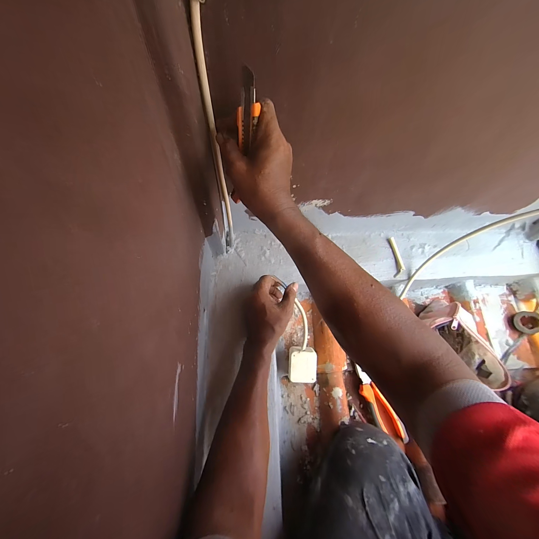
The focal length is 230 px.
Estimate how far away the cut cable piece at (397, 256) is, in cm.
57.0
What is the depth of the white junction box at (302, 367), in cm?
51.9
